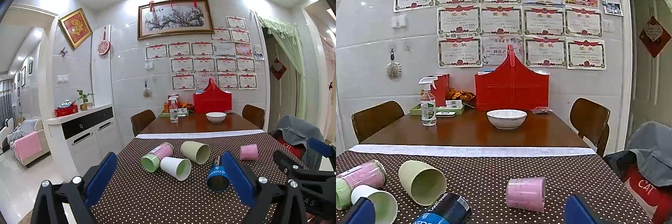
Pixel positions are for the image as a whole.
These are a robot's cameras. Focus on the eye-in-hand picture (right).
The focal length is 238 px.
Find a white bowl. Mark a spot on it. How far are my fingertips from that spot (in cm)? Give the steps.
Where the fingertips would meet: pixel (471, 196), depth ≈ 12.9 cm
White bowl: pixel (505, 118), depth ≈ 92.1 cm
Ahead = object depth − fingertip depth = 92.1 − 12.9 = 79.2 cm
Right of the fingertips ≈ 14.0 cm
Down from the fingertips ≈ -8.3 cm
Total distance = √(ahead² + right² + down²) = √(79.2² + 14.0² + (-8.3)²) = 80.9 cm
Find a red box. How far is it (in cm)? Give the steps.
Pixel: (512, 91)
Edge pixels: (474, 79), (549, 77)
Apparent size = √((549 − 474)² + (79 − 77)²) = 75 px
True size ≈ 41.8 cm
Distance = focal length × true size / apparent size = 238 × 41.8 / 75 = 132.6 cm
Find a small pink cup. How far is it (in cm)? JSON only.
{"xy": [525, 193], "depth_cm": 40.3}
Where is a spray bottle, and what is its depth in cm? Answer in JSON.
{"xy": [428, 107], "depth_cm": 103.6}
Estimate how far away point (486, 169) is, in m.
0.60
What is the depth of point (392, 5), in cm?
140.0
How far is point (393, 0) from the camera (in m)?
1.39
